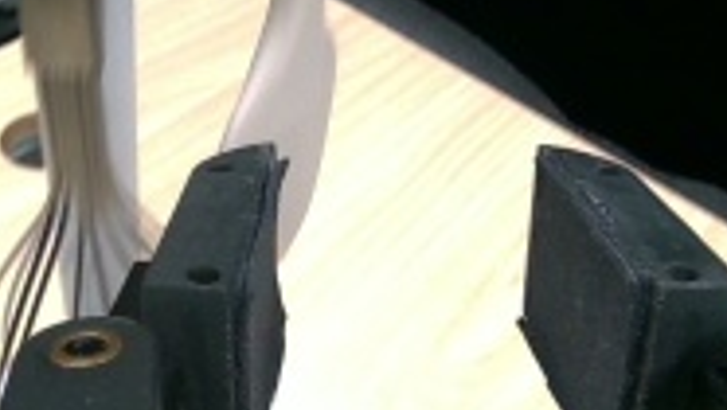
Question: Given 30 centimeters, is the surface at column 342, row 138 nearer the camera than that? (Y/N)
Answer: N

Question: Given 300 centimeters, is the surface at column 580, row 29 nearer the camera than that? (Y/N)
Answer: Y

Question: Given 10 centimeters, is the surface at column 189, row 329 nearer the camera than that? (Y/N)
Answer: Y

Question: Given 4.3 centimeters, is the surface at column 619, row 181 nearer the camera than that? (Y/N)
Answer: N

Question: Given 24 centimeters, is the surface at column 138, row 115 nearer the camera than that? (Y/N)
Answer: N

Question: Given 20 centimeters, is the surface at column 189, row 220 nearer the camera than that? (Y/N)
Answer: Y

